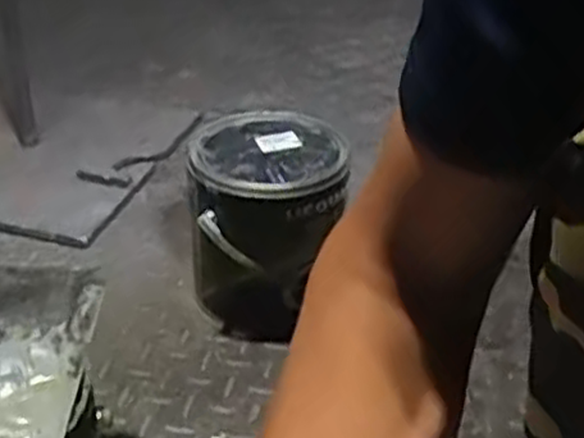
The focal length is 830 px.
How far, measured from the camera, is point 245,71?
130.3 cm

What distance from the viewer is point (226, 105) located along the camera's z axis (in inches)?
49.15

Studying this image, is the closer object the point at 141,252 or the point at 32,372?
the point at 32,372

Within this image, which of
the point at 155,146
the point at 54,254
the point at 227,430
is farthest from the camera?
the point at 155,146

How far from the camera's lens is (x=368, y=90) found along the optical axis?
1.31 metres

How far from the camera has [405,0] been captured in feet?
5.42

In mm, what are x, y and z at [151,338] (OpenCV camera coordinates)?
(-138, 118, 818)

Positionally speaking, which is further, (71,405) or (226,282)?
(226,282)

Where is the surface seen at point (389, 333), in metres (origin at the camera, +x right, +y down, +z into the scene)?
(0.040, 0.047, 0.341)

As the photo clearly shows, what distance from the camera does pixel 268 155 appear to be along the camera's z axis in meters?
0.79

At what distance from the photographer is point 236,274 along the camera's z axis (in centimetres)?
84.0

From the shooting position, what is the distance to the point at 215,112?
122.4 centimetres

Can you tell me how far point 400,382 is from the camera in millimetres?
340

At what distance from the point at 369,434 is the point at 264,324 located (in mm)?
478

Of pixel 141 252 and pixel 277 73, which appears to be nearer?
pixel 141 252

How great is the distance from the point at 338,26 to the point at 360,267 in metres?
1.18

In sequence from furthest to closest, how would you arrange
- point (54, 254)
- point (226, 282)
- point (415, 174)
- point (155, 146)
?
point (155, 146), point (54, 254), point (226, 282), point (415, 174)

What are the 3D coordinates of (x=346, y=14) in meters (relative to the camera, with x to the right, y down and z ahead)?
(0.097, -0.365, 1.492)

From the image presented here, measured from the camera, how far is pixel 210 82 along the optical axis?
1261mm

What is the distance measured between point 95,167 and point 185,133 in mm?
155

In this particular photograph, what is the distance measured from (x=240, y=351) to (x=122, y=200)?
293mm

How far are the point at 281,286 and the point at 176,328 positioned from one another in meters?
0.12

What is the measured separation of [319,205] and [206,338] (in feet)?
0.60
